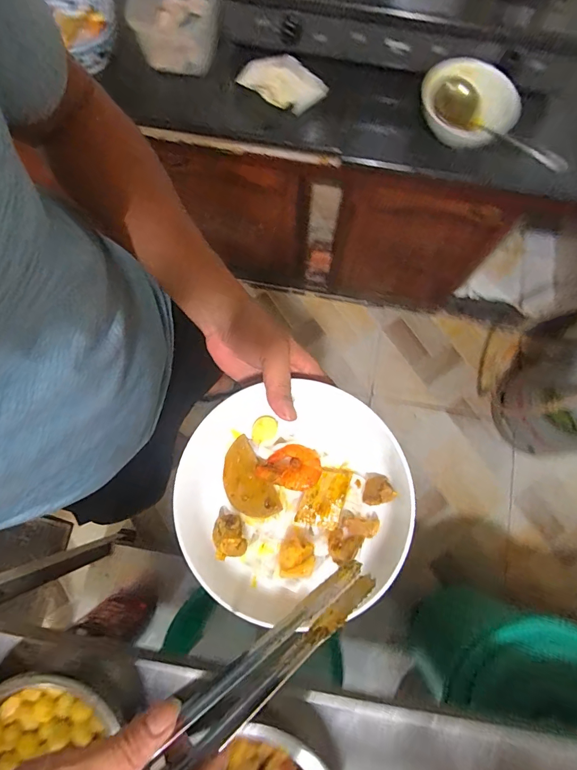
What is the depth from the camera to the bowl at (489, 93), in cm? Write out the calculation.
Edge pixels: (421, 103), (521, 103)
Real size across the view ≈ 19.2 cm
Size in pixels = 521 - 421 = 100 px
Focal length ≈ 390 px
Distance from the camera = focal length × real size / size in pixels = 390 × 19.2 / 100 = 74.9 cm
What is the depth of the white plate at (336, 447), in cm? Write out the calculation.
Edge pixels: (261, 383), (261, 626)
Real size across the view ≈ 21.5 cm
Size in pixels = 626 - 383 = 243 px
Distance from the camera = focal length × real size / size in pixels = 390 × 21.5 / 243 = 34.5 cm
